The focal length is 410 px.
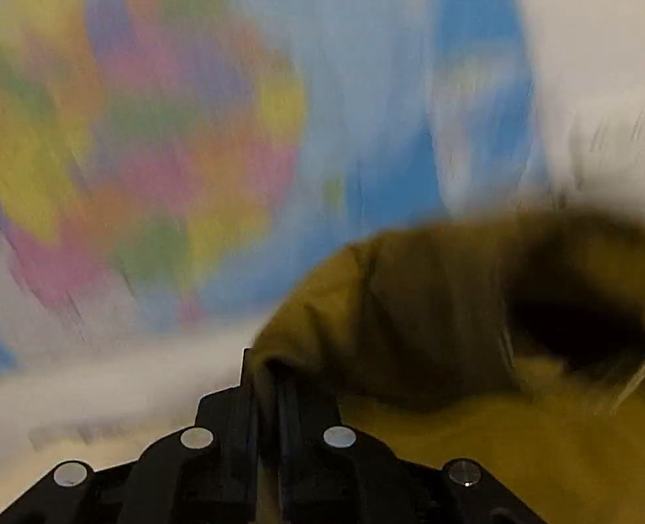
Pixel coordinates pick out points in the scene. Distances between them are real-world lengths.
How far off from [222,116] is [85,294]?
27.0cm

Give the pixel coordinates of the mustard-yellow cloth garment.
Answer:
[557, 463]

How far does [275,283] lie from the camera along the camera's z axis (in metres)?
0.443

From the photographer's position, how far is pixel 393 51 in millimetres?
333

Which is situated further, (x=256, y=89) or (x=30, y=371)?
(x=30, y=371)

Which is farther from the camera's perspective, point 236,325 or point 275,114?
point 236,325

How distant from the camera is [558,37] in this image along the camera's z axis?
342 millimetres

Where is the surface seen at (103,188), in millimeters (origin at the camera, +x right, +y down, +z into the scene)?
(-218, -75, 357)

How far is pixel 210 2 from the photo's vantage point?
287 millimetres

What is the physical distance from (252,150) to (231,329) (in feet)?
0.713

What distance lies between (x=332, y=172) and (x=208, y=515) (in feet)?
1.147

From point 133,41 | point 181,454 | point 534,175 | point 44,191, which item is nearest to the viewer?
point 181,454

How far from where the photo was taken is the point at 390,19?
12.51 inches

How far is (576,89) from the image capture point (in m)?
0.374

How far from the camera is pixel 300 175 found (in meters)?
0.383

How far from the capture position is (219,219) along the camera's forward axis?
395 millimetres

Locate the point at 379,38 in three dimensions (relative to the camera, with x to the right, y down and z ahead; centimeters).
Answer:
(5.8, -20.1, 32.6)

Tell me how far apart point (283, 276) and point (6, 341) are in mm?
421
